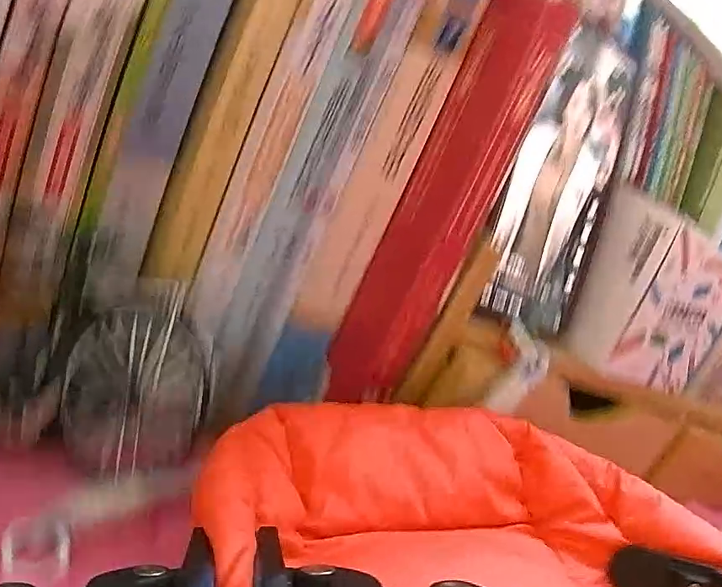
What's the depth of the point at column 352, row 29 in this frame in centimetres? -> 22.8
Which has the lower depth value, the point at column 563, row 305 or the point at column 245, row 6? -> point at column 245, row 6
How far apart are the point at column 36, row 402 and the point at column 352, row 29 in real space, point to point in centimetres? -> 18.1
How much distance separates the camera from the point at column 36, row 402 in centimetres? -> 19.5
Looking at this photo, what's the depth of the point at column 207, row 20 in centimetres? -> 21.2
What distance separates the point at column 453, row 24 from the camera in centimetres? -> 23.7
